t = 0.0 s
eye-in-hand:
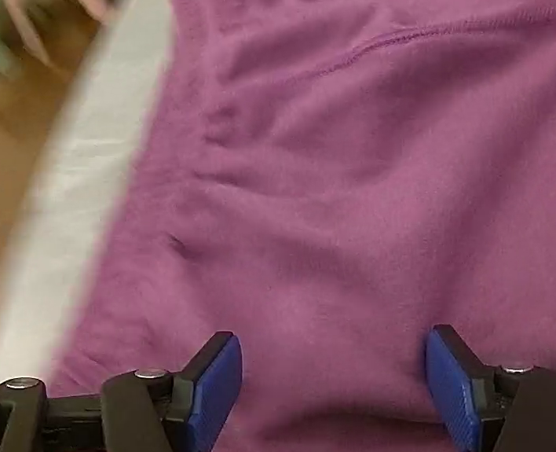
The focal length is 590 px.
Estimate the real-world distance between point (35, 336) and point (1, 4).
2.15 metres

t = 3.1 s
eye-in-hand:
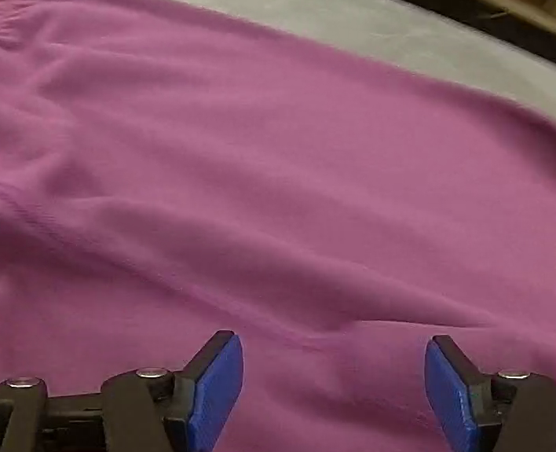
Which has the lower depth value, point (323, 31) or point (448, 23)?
point (323, 31)

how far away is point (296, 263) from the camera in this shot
0.24 metres

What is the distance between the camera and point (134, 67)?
0.32 metres

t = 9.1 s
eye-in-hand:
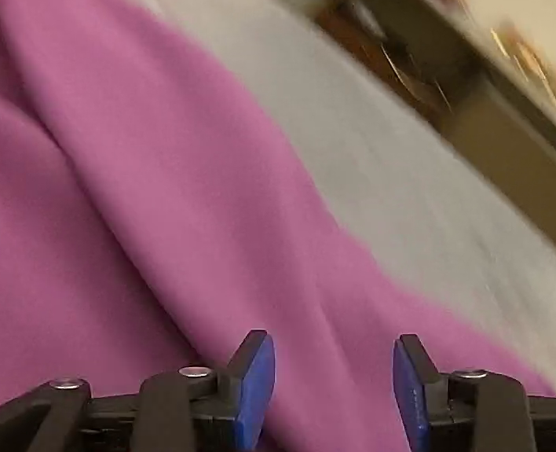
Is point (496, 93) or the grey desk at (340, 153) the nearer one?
the grey desk at (340, 153)

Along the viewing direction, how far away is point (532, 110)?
1.54 metres

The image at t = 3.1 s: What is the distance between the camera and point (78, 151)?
0.27 metres

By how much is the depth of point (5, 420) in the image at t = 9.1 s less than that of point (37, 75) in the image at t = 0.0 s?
1.78 metres

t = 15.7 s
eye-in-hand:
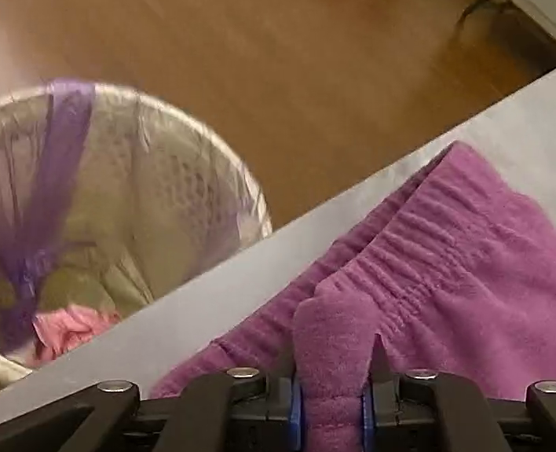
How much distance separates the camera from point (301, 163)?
1.07 metres

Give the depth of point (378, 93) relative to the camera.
1.28 metres

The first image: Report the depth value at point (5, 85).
1.98 metres

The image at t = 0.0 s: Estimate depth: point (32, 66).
1.95 metres

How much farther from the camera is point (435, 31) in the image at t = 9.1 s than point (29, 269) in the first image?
1.43 metres

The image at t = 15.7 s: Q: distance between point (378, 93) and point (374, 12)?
0.38 metres

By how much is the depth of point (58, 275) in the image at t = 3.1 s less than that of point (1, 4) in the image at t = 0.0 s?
1.75 metres

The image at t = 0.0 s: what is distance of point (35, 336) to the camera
0.26 metres

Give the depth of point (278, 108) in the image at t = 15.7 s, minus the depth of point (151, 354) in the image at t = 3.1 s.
0.93 metres

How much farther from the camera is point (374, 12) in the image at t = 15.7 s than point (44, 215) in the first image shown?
1.21 metres

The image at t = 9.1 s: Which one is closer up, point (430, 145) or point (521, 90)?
point (430, 145)

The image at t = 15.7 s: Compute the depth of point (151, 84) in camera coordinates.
1.07 metres

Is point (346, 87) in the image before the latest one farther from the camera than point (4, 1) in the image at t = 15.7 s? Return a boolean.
false

